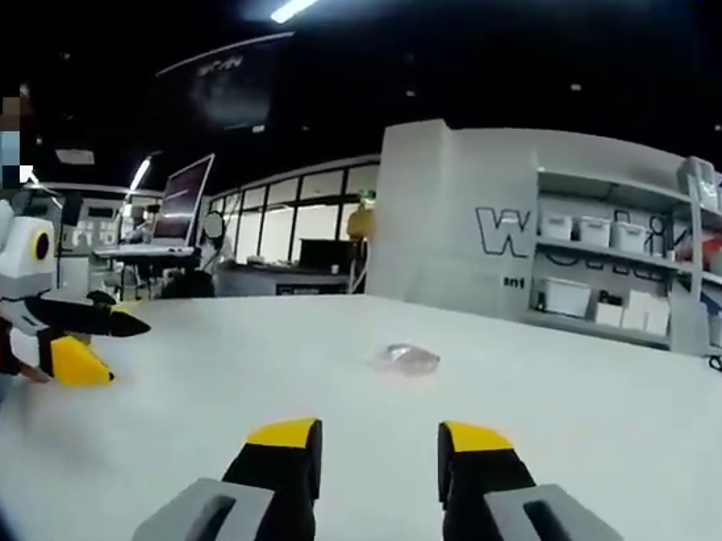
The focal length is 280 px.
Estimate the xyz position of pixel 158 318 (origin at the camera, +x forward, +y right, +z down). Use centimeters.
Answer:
(42.8, -39.5, 8.2)

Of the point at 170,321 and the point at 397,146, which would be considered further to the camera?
the point at 397,146

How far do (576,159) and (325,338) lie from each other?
10.169 ft

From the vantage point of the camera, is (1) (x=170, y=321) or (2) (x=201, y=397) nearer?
(2) (x=201, y=397)

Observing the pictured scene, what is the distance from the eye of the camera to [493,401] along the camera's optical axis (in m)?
0.265

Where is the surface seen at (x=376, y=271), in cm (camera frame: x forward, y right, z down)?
(309.5, 17.7, 0.7)

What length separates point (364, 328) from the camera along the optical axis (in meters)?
0.576

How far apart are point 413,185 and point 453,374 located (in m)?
2.826

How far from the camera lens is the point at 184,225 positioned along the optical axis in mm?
600

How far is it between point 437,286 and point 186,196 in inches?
48.47

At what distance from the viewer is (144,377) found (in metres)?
0.209

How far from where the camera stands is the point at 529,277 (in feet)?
6.171

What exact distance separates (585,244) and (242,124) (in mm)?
2308

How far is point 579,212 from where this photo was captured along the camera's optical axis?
6.764 feet

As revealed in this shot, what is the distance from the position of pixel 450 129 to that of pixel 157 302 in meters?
3.301

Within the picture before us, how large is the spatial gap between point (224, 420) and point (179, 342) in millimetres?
217

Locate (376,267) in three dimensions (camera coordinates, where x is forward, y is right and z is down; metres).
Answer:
(3.097, 0.177, -0.037)

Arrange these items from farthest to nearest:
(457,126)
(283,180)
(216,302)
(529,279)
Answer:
(283,180), (457,126), (529,279), (216,302)

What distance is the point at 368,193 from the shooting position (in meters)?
3.886

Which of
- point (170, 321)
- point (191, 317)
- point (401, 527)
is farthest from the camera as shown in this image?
point (191, 317)

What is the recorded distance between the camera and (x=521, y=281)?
2398 mm

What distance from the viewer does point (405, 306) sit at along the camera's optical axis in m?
0.998

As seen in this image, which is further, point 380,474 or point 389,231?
point 389,231
